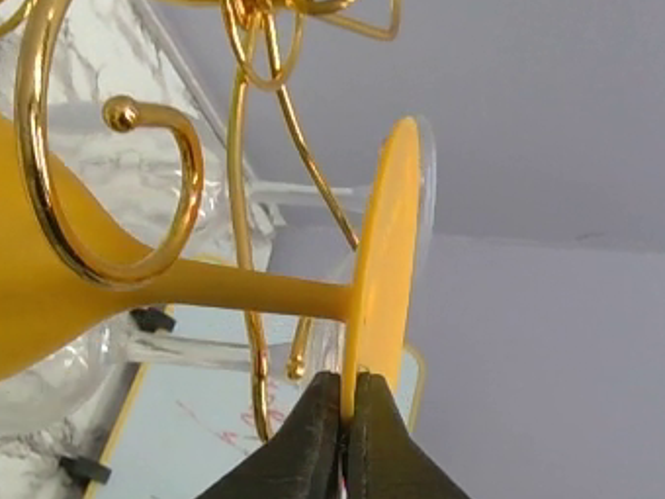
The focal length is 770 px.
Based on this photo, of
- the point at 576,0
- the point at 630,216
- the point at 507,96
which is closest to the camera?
the point at 576,0

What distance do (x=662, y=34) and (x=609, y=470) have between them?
465 mm

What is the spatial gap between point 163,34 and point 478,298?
0.482 meters

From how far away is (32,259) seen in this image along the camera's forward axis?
0.487ft

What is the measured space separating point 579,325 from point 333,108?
39.0 centimetres

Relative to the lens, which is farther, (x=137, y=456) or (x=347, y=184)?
(x=347, y=184)

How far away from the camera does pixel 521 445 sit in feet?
2.803

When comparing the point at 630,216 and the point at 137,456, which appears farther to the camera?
the point at 630,216

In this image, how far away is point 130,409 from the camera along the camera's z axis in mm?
685

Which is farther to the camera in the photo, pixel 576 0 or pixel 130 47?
pixel 130 47

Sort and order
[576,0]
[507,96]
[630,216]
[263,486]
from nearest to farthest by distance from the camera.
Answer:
[263,486], [576,0], [507,96], [630,216]

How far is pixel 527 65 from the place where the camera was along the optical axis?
0.682 meters

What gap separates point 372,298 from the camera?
5.79 inches

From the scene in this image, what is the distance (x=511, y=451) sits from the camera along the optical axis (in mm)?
854

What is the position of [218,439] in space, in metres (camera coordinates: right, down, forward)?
(-0.104, 0.174, 0.704)

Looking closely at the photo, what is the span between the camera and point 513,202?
2.936 feet

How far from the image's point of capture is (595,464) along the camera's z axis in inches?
32.24

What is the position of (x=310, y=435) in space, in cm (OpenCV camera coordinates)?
(-0.3, 2.6, 10.5)

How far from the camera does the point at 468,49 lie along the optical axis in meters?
0.684

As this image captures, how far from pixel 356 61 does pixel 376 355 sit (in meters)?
0.613

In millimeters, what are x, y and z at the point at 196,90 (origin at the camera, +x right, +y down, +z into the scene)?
(-140, -164, 817)

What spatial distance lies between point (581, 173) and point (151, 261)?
0.731 m

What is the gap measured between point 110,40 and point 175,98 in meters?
0.115
